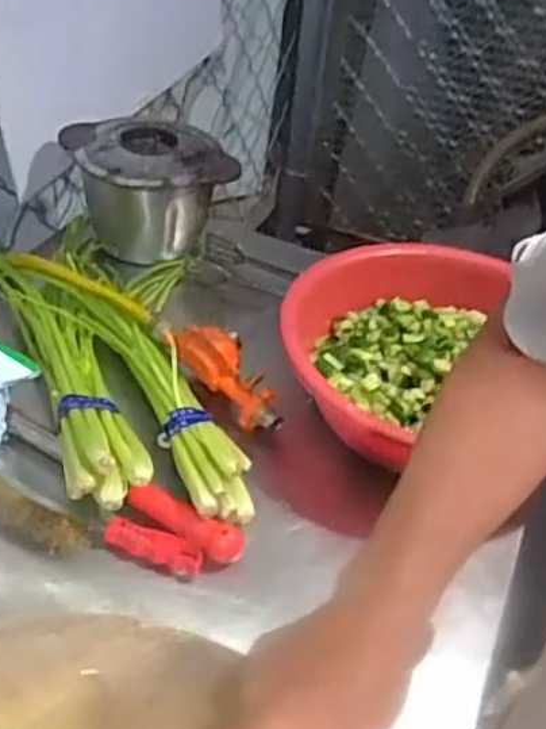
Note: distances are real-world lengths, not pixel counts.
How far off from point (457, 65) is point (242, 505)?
1287 millimetres

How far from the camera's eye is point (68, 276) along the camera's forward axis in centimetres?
92.9

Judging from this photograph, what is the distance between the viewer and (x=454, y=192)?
189.6 centimetres

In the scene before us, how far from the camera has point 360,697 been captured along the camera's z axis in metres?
0.41

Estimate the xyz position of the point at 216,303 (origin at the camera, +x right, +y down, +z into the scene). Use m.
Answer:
(-0.072, -0.078, 1.014)

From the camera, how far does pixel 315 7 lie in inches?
62.86

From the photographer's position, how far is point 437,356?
84.6cm

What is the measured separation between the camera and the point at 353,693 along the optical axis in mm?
410

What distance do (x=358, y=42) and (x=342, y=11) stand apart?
7.9 centimetres

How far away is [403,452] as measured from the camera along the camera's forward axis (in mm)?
699

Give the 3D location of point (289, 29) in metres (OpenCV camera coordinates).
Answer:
(0.033, -0.673, 1.603)

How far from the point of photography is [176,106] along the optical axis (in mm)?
1475

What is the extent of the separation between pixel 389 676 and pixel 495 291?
24.12 inches

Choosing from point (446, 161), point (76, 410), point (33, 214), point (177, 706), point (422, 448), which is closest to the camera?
point (422, 448)

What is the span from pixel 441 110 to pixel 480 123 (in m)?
0.09

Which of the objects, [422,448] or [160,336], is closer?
[422,448]

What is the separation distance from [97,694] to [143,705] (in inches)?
1.24

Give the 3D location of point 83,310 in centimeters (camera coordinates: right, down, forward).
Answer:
(-21.9, -6.2, 90.3)

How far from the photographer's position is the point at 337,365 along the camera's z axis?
849mm

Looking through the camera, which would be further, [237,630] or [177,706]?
[237,630]

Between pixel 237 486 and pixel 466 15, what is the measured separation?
1.24m

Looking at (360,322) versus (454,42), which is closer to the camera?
(360,322)

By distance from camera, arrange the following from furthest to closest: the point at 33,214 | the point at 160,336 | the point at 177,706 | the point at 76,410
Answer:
the point at 33,214 > the point at 160,336 > the point at 76,410 > the point at 177,706
